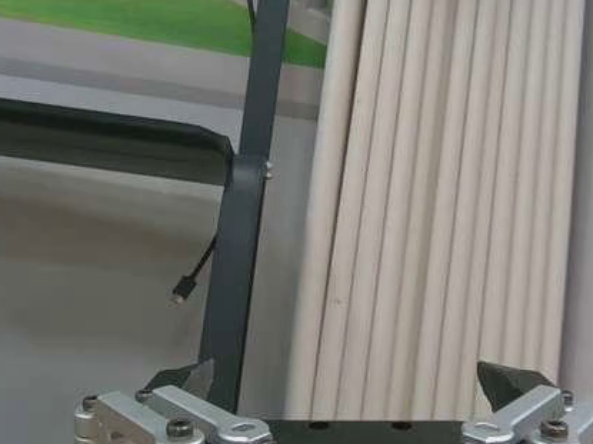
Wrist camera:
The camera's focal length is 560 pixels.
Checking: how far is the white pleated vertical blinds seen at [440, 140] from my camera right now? 76.6 centimetres.
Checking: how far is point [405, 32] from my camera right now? 76.7 centimetres.
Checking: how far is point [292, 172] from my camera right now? 88.4 centimetres.
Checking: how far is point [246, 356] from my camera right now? 86.1 centimetres.
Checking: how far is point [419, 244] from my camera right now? 75.4 centimetres.
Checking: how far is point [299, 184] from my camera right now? 88.4 centimetres.
